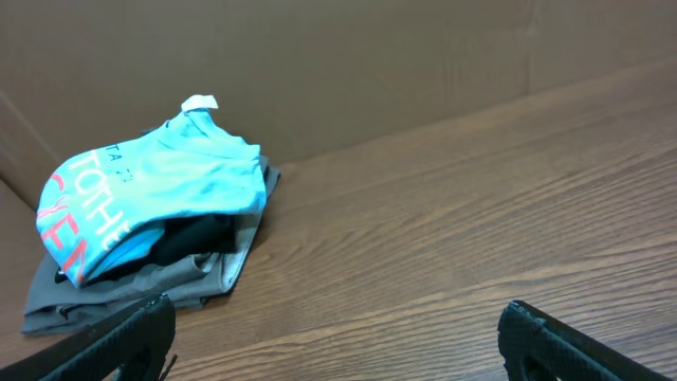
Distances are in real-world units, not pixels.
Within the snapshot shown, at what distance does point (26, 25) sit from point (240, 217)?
0.41 metres

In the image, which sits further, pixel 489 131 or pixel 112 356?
pixel 489 131

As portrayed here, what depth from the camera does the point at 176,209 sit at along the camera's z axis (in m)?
0.35

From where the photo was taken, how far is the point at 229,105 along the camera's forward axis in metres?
0.56

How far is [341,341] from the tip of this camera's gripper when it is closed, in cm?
20.7

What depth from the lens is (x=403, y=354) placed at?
0.848ft

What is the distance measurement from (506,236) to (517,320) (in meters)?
0.27

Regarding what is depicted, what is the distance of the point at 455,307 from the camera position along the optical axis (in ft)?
0.92

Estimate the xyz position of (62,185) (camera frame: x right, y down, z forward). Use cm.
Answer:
(-31.0, -0.7, 38.1)

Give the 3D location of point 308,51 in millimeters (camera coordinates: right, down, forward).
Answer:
(-49, -215, 526)

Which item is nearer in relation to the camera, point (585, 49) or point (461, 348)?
point (461, 348)

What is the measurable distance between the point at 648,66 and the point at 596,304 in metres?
0.55

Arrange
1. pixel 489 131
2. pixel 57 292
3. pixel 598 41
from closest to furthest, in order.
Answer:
pixel 57 292, pixel 489 131, pixel 598 41

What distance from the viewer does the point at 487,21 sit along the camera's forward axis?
0.53 metres

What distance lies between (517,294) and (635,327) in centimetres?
7.3

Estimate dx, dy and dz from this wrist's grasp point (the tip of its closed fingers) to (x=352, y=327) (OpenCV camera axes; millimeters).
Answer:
(12, 81, 194)

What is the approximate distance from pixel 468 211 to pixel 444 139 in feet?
0.63

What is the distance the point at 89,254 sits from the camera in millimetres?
336

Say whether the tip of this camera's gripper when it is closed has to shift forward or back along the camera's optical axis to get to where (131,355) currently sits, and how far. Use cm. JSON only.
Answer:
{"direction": "back", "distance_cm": 1.8}

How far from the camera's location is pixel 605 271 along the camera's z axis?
27.2cm

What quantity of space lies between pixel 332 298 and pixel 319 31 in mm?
391

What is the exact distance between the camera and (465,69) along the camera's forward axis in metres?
0.57

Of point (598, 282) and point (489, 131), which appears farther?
point (489, 131)

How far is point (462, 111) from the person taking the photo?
60.3cm

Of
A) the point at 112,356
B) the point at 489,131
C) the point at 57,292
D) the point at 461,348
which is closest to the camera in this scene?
the point at 112,356

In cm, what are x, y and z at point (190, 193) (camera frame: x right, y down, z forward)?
(-16.0, 0.2, 36.9)

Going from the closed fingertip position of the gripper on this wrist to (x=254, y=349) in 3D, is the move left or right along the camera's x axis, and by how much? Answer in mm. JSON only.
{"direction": "left", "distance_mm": 73}
